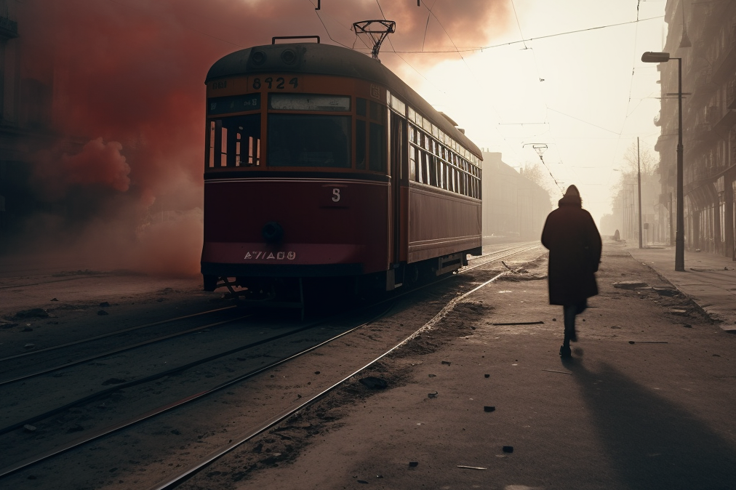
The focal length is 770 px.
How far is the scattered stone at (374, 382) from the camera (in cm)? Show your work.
Edge pixels: (359, 381), (387, 383)
Actual span ≈ 23.9 cm
Span in the image = √((387 - 359)² + (383 - 381)²) = 28 px
Distance from the camera = focal length · actual span / span in the image = 770 · 23.9 / 28 = 657.2 cm
